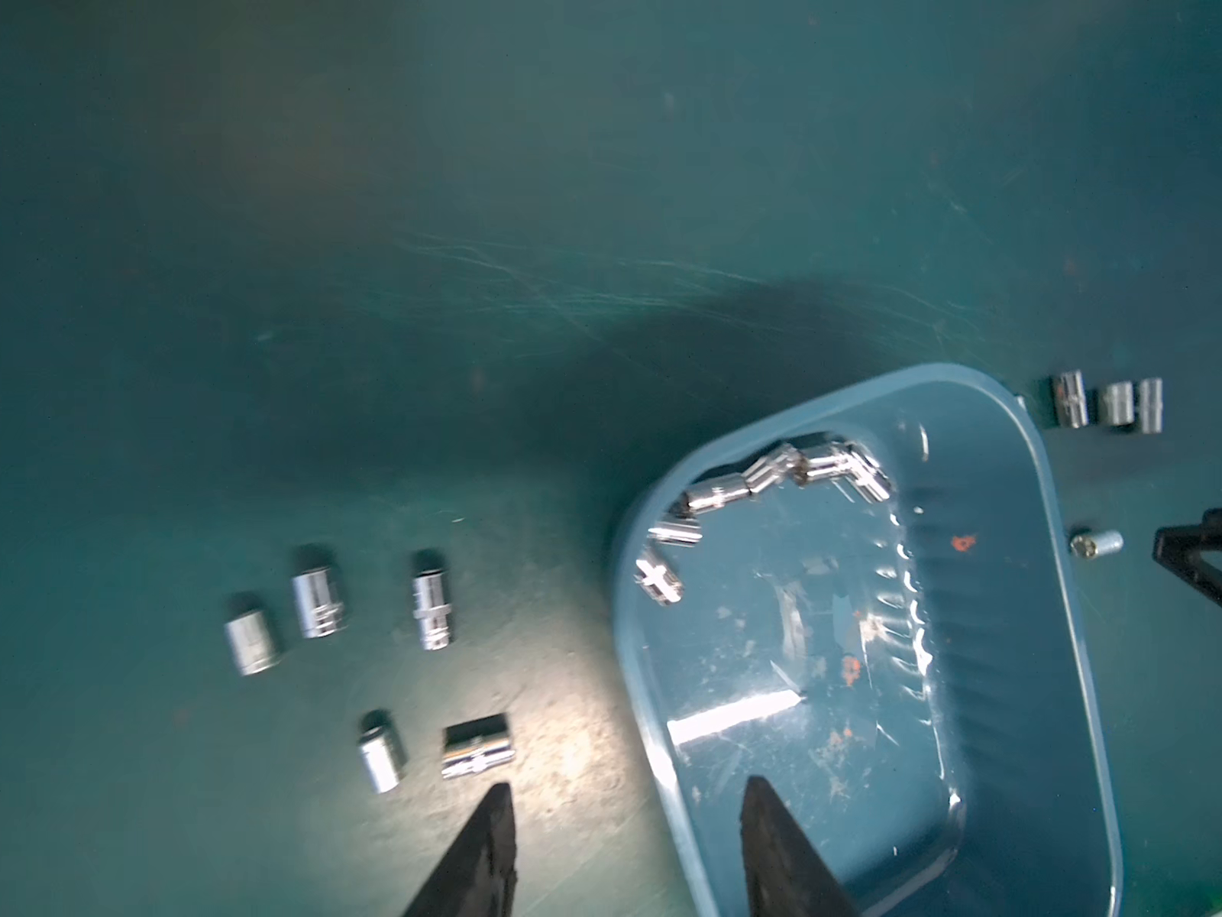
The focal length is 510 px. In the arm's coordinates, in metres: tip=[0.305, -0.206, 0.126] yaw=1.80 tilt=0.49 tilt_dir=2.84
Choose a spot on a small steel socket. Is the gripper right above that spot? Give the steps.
Small steel socket: at (318, 606)
Where the gripper would land: (558, 597)
Gap right in the image ≈ -0.082 m
Gap up in the image ≈ 0.006 m
Image right, in the arm's axes = (cos(yaw), sin(yaw)) = (cos(1.80), sin(1.80)) = (-0.227, 0.974)
Image up, in the arm's axes = (-sin(yaw), cos(yaw)) = (-0.974, -0.227)
Move = gap right * image right + gap up * image up = -0.082 * (-0.227, 0.974) + 0.006 * (-0.974, -0.227) = (0.013, -0.081) m
New position = tip + move = (0.305, -0.206) + (0.013, -0.081) = (0.318, -0.287) m
Length of the move = sqrt(0.013^2 + (-0.081)^2) = 0.082 m
Lined up (within 0.02 m)? 0.082 >= 0.02, so no
